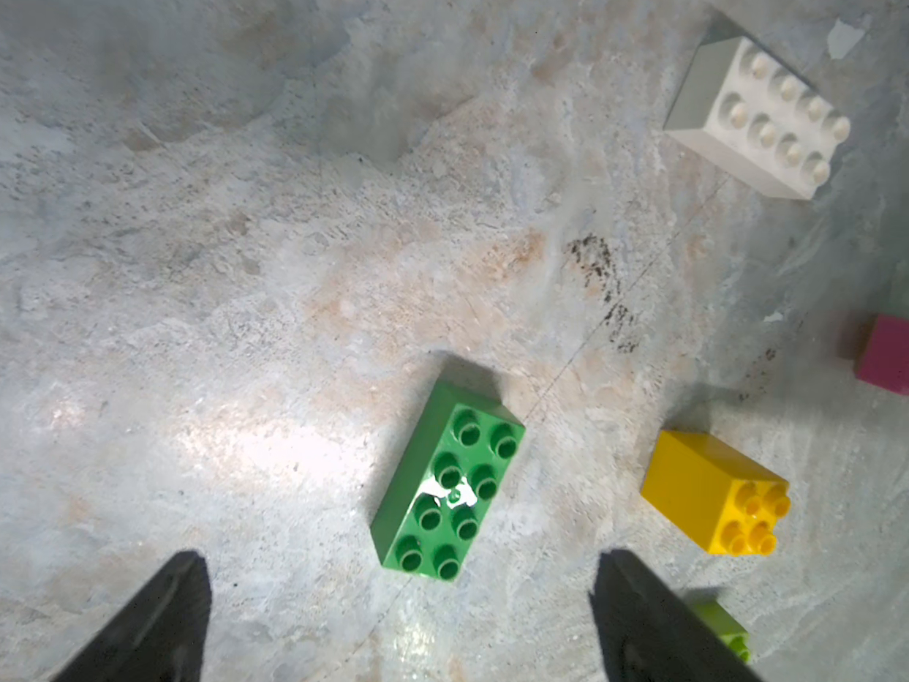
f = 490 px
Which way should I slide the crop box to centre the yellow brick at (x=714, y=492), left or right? right
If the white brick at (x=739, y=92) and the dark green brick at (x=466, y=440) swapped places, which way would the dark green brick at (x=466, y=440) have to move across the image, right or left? right
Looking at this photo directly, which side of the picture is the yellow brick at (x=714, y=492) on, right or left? right
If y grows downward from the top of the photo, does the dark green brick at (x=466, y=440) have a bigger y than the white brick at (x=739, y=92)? yes
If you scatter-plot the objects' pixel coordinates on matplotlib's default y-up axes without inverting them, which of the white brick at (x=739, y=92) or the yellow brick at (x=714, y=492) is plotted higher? the yellow brick
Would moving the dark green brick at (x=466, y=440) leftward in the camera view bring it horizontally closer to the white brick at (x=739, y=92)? no
